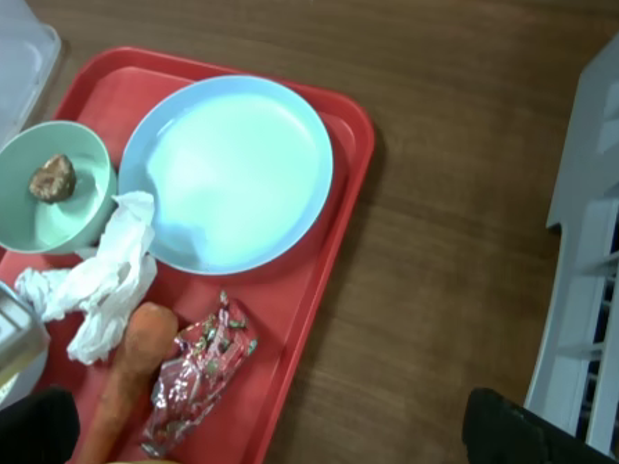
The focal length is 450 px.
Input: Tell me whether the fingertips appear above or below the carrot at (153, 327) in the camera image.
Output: Below
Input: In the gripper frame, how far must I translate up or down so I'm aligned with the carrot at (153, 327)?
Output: 123 millimetres down
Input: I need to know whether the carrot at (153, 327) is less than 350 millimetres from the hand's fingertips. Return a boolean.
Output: True
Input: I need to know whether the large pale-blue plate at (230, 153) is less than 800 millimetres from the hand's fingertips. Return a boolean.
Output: True
